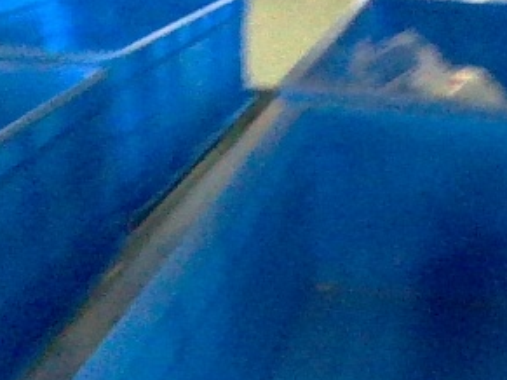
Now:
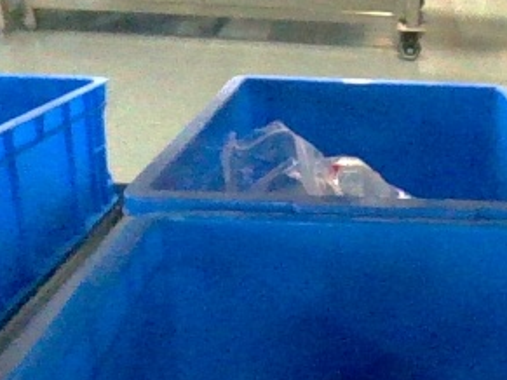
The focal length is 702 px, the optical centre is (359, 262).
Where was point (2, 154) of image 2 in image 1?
[168, 51]
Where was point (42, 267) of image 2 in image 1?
[194, 152]
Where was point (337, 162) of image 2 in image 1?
[460, 71]
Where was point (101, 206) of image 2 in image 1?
[239, 105]
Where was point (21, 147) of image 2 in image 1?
[182, 46]
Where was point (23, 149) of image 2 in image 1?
[183, 48]
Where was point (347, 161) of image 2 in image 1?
[469, 70]
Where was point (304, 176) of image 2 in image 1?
[429, 82]
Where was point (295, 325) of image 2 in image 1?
[415, 205]
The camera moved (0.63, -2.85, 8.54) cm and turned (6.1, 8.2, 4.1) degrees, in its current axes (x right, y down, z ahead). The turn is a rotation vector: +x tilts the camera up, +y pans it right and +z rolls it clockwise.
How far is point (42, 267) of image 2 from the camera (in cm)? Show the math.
In image 1: (194, 152)
Lens distortion: small
Corrected for the turn = (194, 152) rotated by (-6.1, -8.2, -4.1) degrees = (81, 241)
Shift in x = 81 - 42 = 39 px
Pixels from centre = 81 - 359 = -278 px
Depth = (focal length * move right - pixels from centre * move ahead) / shift = (702 * 0.63 - (-278) * 8.54) / 39 = (442.26 - (-2374.12)) / 39 = 2816.38 / 39 = 72.2 cm
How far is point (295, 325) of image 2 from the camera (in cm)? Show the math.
In image 1: (415, 205)
Lens distortion: small
Corrected for the turn = (415, 205) rotated by (-6.1, -8.2, -4.1) degrees = (313, 280)
Shift in y = 280 - 325 = -45 px
Pixels from centre = 280 - 262 = 18 px
Depth = (focal length * move down - pixels from centre * move ahead) / shift = (702 * (-2.85) - 18 * 8.54) / (-45) = (-2000.7 - 153.72) / (-45) = -2154.42 / (-45) = 47.9 cm
